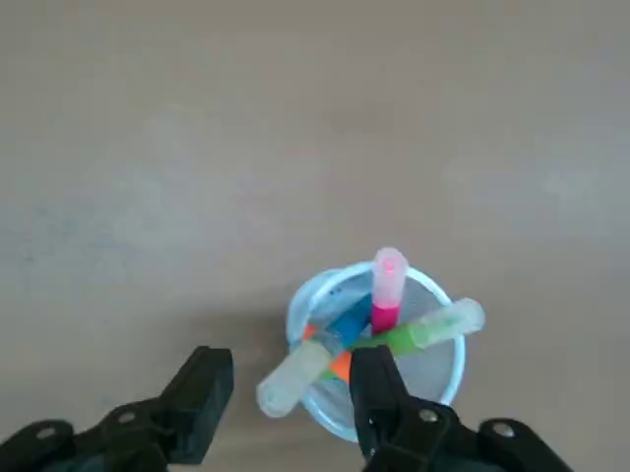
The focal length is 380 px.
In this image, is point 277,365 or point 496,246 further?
point 496,246

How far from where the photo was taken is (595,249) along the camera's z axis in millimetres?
321

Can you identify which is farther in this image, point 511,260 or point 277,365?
point 511,260

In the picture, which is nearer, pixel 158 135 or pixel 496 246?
pixel 158 135

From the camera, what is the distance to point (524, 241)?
31.1 cm

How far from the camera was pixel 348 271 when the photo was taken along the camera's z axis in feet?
0.614

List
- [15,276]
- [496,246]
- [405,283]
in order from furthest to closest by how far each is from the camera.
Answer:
1. [496,246]
2. [15,276]
3. [405,283]

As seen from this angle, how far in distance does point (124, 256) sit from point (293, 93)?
6.72 inches

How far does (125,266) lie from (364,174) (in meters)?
0.185

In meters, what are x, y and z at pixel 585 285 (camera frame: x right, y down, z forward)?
(0.224, 0.038, 0.317)

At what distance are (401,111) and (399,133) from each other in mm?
18

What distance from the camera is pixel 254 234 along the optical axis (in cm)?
27.7

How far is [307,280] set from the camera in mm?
282

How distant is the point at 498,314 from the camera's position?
0.994ft

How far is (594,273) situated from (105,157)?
0.395 meters

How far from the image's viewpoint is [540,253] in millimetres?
313

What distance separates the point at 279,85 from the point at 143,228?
14.5 cm

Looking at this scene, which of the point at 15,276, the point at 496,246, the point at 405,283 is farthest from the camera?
the point at 496,246

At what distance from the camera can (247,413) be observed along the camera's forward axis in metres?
0.269

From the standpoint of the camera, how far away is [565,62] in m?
0.328

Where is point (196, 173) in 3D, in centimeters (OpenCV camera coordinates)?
(-8.8, -4.8, 27.4)

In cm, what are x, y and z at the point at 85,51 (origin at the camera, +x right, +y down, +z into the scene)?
(-16.5, -13.4, 26.8)

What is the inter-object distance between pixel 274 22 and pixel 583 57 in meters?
0.270
